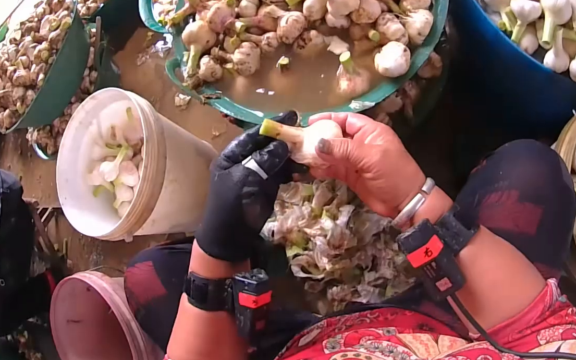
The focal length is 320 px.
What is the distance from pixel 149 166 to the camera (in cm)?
53.1

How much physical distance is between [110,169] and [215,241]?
1.598 ft

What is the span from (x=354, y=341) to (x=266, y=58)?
0.436 metres

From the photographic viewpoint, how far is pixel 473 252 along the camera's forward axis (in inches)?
9.95

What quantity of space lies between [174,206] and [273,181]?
1.277 ft

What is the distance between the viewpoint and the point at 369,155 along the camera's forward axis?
274 millimetres

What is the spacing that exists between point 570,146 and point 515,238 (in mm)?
204

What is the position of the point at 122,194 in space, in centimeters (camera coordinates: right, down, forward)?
(-40.3, 4.9, 70.9)

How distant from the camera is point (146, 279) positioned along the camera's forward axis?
40.1 centimetres

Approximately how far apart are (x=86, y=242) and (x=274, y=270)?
0.800 metres

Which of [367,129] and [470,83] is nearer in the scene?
[367,129]

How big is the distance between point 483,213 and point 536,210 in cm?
6.0

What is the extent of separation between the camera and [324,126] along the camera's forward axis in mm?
311

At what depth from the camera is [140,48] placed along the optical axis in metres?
1.085

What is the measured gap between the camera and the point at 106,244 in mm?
1011

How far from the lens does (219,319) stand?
299mm

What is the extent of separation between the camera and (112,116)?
2.256 feet

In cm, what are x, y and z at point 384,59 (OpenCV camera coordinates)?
(13.3, -16.4, 40.5)

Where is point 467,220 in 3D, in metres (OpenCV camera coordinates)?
(0.159, 0.042, 0.255)
